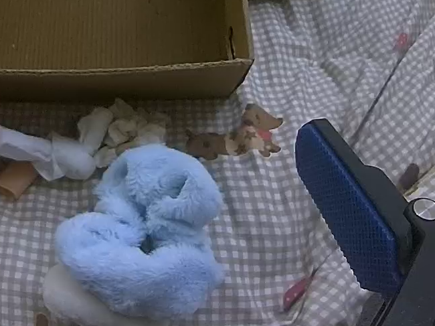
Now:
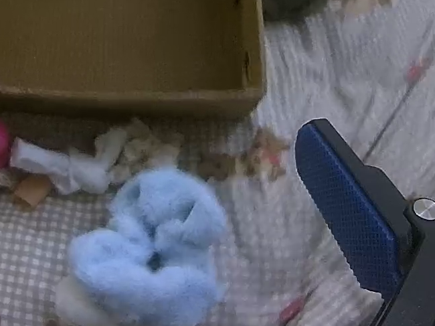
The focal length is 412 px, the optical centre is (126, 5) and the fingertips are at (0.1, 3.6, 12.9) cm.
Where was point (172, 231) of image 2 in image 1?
[163, 209]
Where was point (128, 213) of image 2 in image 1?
[115, 193]
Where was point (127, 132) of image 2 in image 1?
[111, 113]
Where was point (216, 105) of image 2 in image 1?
[202, 78]
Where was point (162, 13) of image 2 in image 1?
out of view
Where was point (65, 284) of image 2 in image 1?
[53, 274]
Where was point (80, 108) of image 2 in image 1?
[61, 90]
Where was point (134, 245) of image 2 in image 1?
[124, 227]
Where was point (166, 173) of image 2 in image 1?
[154, 149]
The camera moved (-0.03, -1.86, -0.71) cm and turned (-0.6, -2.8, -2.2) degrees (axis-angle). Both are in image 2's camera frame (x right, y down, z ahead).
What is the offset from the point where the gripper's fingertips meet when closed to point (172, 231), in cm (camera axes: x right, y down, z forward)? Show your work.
Match in image 1: (163, 209)
Lens distortion: too large to triangulate
Estimated depth ≈ 18.6 cm
Right of the camera ≈ 2.3 cm
Down from the camera ≈ 11.5 cm
From the fingertips = (right, down, depth) − fingertips = (2.3, 11.5, 18.6) − (0.1, 3.6, 12.9) = (2.2, 7.9, 5.7) cm
Is that point where the fingertips would close? no
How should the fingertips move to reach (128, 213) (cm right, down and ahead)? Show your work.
Match in image 1: (115, 193)
Lens distortion: too large to triangulate
Estimated depth ≈ 20.3 cm
Right of the camera ≈ 0.1 cm
Down from the camera ≈ 11.2 cm
From the fingertips = (right, down, depth) − fingertips = (0.1, 11.2, 20.3) − (0.1, 3.6, 12.9) = (0.0, 7.6, 7.4) cm
Is that point where the fingertips would close? no
